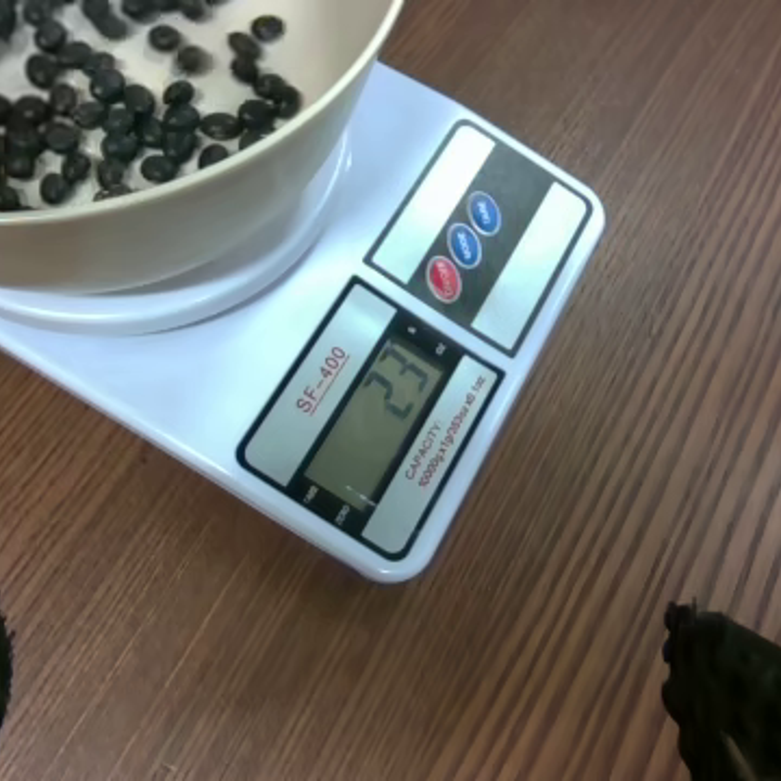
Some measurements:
Ignoring sideways offset, the display seen at (391, 413) is ahead of the fingertips along the gripper's axis by 11.3 centimetres.
Measured against the claw, the display seen at (391, 413) lies right.
